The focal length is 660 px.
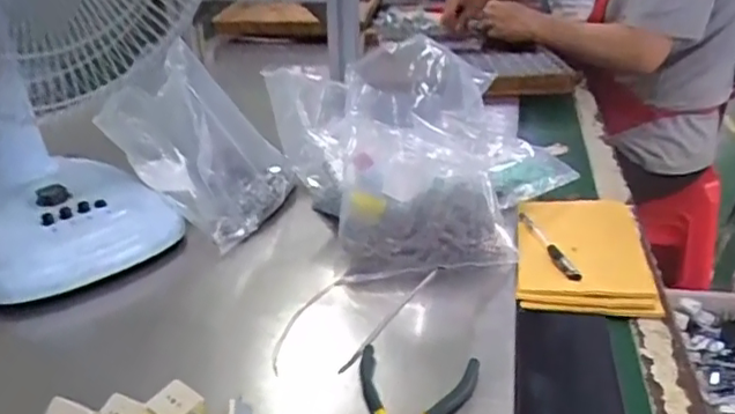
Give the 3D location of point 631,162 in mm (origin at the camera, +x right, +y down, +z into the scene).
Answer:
(571, -96, 1426)

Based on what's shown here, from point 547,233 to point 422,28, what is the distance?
1.038 metres

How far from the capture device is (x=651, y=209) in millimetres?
1497

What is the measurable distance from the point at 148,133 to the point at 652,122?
42.05 inches

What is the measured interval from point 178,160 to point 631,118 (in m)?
1.025

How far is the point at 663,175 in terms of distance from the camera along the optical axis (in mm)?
1414

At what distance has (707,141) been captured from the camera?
1.477m

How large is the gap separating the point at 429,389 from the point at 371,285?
0.222 meters

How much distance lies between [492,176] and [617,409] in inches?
13.88

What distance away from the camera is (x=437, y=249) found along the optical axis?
0.646 m

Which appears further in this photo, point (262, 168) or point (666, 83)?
point (666, 83)

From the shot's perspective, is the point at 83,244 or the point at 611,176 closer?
the point at 83,244

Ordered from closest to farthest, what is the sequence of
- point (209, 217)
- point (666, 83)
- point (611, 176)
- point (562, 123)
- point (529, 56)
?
point (209, 217) → point (611, 176) → point (562, 123) → point (529, 56) → point (666, 83)

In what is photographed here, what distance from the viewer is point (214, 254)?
72.4cm

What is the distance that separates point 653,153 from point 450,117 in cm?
79.7

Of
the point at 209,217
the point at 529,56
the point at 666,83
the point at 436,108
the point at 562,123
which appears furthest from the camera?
the point at 666,83

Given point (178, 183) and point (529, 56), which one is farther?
point (529, 56)

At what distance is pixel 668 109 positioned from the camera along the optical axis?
1.364 meters

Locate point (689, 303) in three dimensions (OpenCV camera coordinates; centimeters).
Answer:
(67.9, 20.4, 139.2)

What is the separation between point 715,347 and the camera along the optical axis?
1.328m

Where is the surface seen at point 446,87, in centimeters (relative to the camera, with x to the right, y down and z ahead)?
(8.8, -13.3, 73.3)

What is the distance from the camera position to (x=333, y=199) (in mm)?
750

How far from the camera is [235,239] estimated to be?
0.708m
